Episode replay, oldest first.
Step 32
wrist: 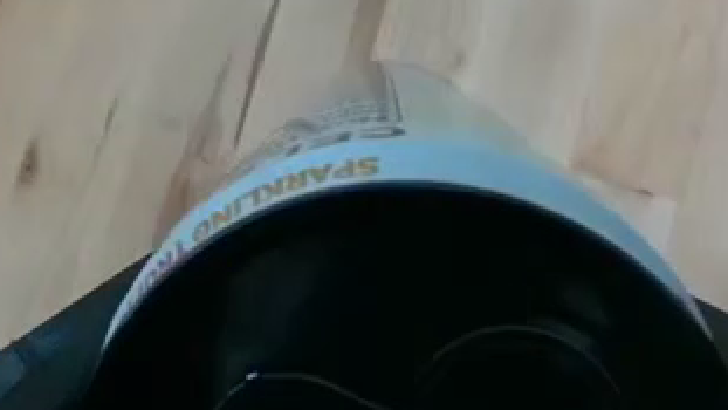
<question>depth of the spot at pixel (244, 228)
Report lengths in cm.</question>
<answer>6.9</answer>
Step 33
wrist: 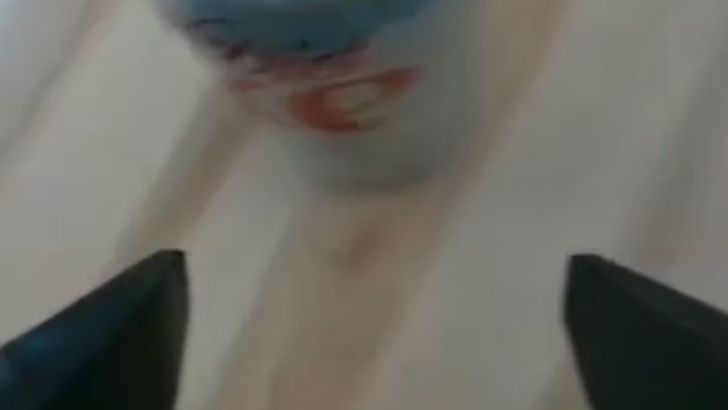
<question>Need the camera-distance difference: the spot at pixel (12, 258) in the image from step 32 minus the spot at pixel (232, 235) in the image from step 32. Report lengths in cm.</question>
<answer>23.8</answer>
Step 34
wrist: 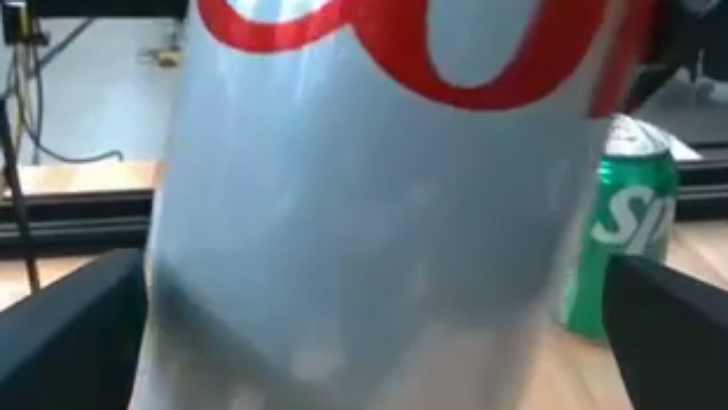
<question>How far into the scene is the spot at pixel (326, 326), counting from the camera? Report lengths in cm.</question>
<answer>9.5</answer>
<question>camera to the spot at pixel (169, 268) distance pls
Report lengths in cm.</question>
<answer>10.5</answer>
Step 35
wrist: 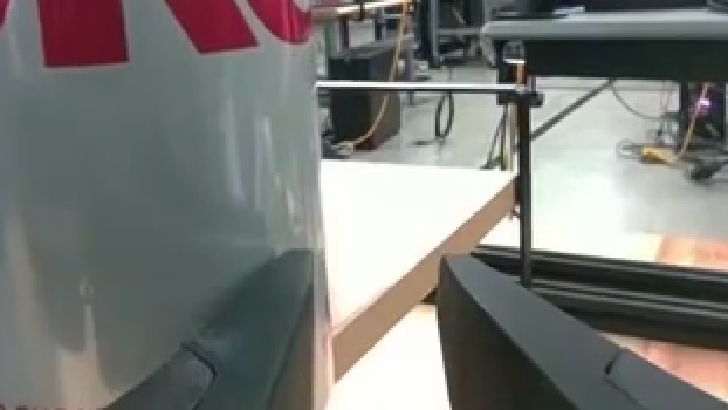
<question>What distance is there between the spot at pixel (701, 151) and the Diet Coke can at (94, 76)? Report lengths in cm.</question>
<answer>398.2</answer>
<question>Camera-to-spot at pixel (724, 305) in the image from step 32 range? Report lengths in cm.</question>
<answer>30.3</answer>
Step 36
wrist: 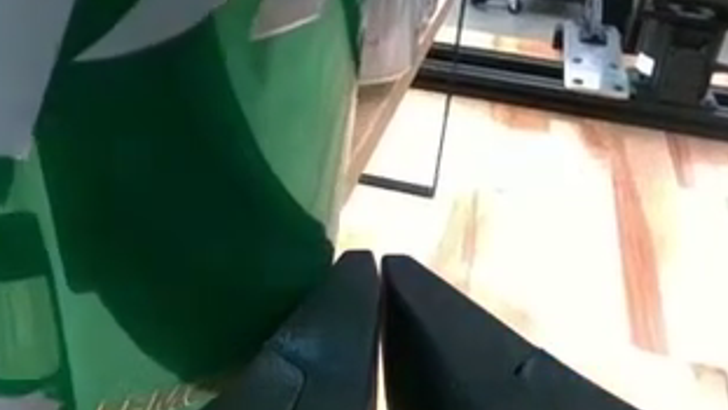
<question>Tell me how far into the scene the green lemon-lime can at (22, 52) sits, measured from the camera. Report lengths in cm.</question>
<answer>6.5</answer>
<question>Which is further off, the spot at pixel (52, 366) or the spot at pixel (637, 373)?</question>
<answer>spot at pixel (637, 373)</answer>
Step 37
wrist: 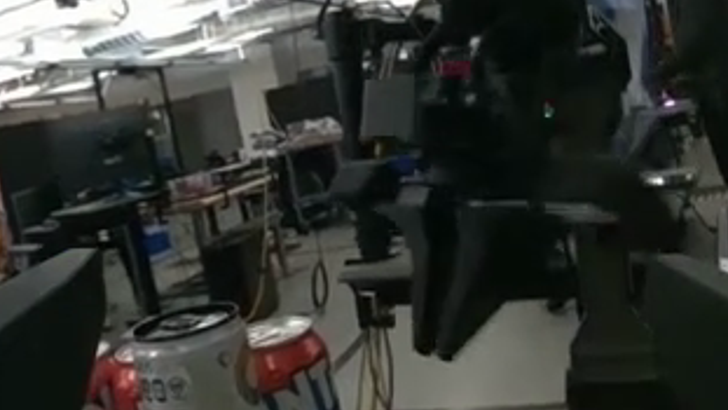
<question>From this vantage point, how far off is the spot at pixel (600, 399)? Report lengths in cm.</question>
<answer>62.2</answer>
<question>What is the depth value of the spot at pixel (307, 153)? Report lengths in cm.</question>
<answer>539.8</answer>
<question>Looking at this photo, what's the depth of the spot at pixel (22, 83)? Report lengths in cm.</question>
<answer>508.7</answer>
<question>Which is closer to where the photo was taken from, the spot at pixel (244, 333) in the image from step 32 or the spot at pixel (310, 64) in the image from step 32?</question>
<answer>spot at pixel (244, 333) in the image from step 32</answer>
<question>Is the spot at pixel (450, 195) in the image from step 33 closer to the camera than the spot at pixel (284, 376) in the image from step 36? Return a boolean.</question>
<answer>False</answer>
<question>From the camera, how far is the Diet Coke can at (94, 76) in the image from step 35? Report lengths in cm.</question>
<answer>9.3</answer>
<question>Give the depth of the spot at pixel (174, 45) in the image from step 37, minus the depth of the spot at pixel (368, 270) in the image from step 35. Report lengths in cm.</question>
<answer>502.1</answer>
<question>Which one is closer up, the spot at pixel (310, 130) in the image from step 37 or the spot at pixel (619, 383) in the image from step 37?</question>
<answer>spot at pixel (619, 383) in the image from step 37</answer>
